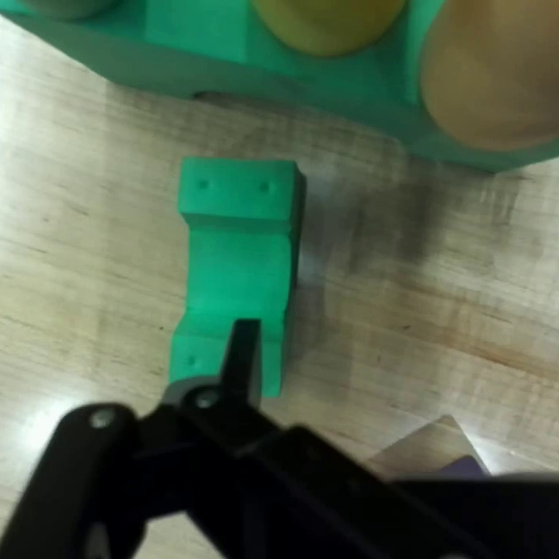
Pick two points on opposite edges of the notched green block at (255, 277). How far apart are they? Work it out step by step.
Physical span ≈ 3.8 cm
Endpoints: (186, 272), (295, 280)
Apparent span = √((295 − 186)² + (280 − 272)²) = 109 px
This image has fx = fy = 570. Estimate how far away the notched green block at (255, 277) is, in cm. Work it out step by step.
Distance = focal length × physical span / apparent span = 570 × 3.8 / 109 = 19.9 cm
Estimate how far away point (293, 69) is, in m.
0.137
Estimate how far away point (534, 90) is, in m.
0.083
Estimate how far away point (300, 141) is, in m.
0.215
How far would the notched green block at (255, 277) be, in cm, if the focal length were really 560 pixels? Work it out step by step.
Distance = focal length × physical span / apparent span = 560 × 3.8 / 109 = 19.5 cm
